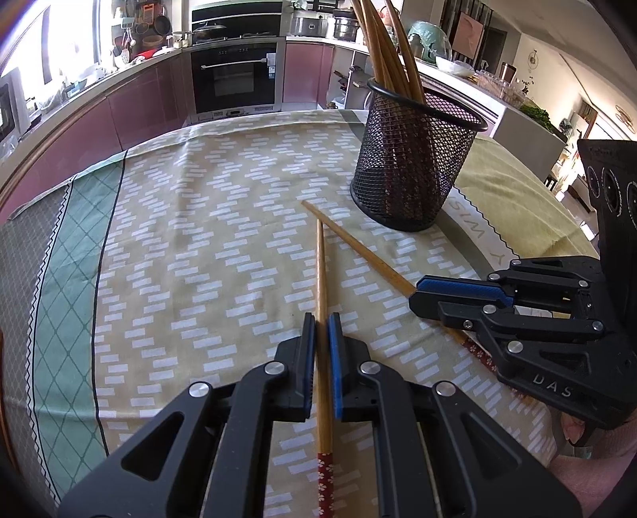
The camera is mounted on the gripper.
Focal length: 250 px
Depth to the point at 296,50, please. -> 1.559 m
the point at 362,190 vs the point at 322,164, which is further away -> the point at 322,164
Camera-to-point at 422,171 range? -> 0.144 m
